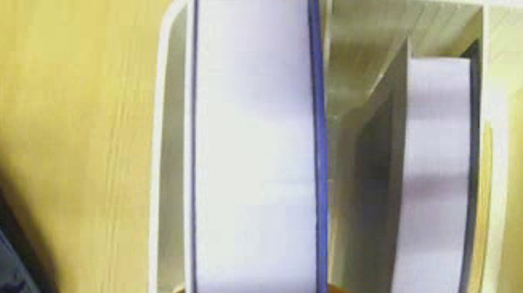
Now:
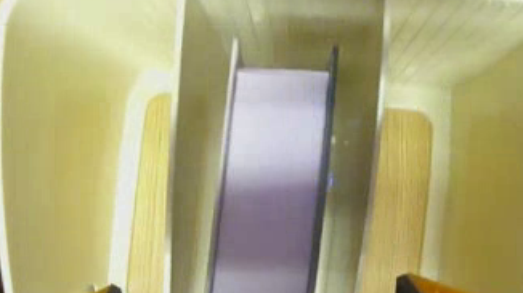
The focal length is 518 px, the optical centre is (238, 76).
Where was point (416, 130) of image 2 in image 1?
hidden
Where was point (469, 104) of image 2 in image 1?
out of view
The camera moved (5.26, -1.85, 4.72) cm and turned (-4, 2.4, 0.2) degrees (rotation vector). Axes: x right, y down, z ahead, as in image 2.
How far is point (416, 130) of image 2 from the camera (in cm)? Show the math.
Match in image 1: hidden, so can't triangulate
Estimated depth ≈ 35.5 cm
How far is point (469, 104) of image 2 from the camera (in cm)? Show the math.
Match in image 1: out of view, so can't triangulate
Estimated depth ≈ 32.4 cm
